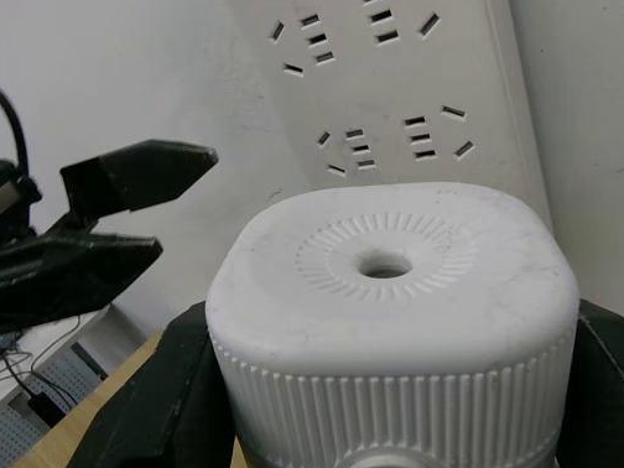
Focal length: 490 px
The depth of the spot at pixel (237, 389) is 0.07 meters.
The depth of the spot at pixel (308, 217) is 0.09 meters.
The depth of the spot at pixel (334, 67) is 0.16 meters.
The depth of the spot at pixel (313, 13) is 0.15 meters.
